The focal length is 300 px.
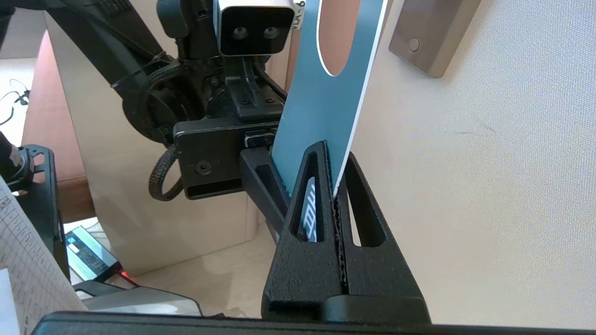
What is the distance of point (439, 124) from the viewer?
33.0cm

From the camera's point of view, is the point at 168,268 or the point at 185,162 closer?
the point at 185,162

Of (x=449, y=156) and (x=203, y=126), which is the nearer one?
(x=203, y=126)

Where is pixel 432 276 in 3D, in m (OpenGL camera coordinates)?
(0.173, -0.141, -0.390)

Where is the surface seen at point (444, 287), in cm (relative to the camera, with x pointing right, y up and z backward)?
(18.2, -15.0, -37.4)

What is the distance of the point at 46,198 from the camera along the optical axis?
0.476m

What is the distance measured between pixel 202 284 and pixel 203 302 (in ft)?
0.174

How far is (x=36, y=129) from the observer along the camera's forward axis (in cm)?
73.9

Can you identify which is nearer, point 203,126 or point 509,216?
point 203,126

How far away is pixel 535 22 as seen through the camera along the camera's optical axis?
0.232 m

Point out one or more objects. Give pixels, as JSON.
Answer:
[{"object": "sign", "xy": [321, 112]}]

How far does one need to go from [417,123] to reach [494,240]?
15.0 cm

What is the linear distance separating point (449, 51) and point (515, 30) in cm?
5.5

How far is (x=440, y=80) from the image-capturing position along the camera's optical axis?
316 millimetres

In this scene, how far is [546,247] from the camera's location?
25.8cm

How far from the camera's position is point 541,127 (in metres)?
0.241

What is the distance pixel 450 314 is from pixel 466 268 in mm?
81

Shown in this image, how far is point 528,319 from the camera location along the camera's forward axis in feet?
0.945
